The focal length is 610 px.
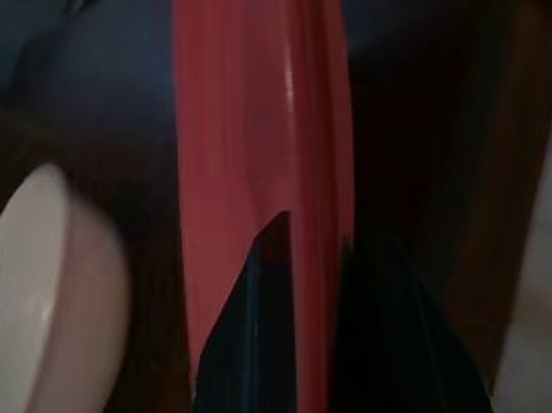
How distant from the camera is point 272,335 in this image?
73 mm

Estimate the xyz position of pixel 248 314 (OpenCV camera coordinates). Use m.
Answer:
(-0.003, 0.013, 0.075)

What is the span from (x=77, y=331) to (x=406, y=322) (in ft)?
0.579

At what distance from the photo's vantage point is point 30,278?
331 mm

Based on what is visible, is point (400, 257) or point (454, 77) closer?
point (400, 257)

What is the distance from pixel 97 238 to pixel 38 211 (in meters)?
0.081

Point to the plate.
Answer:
(250, 36)

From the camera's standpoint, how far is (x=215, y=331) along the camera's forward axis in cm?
7.8

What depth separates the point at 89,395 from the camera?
0.236 metres

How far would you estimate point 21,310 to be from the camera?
0.331m

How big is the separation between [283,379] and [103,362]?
18.8cm

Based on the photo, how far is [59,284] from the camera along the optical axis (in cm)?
22.0

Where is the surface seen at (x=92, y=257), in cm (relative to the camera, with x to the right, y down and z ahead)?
(-7.4, 2.0, 24.5)

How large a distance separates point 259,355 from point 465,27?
5.67 inches

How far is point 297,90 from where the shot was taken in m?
0.069

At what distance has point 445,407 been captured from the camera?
0.069 m
